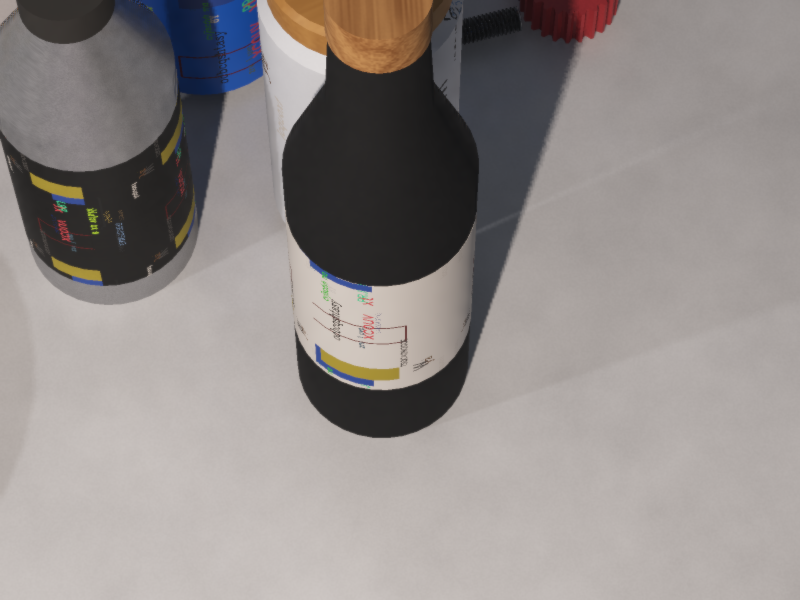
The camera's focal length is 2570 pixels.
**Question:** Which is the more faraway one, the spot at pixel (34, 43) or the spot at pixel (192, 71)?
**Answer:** spot at pixel (192, 71)

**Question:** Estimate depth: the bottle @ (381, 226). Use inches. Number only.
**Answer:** 29.9

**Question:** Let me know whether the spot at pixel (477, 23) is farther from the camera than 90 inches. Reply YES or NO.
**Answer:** NO.

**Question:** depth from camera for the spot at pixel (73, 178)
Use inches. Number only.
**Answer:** 32.7

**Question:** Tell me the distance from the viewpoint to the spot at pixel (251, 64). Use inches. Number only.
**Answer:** 36.9

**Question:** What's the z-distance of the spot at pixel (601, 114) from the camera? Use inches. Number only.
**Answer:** 37.3

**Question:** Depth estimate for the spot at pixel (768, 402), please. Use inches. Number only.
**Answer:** 35.3

